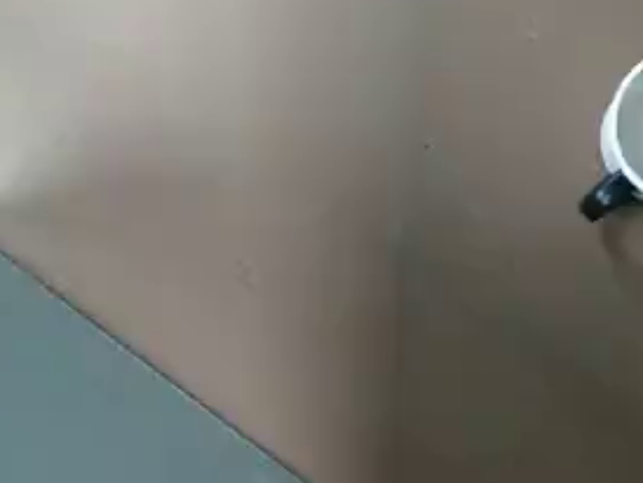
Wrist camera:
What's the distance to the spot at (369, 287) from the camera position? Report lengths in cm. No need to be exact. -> 64
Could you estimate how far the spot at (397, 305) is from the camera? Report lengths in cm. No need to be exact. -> 63
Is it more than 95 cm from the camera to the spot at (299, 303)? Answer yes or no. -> No
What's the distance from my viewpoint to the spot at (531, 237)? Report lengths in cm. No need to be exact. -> 62
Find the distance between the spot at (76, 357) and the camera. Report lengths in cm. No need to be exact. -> 59
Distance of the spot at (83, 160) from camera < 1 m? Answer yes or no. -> Yes
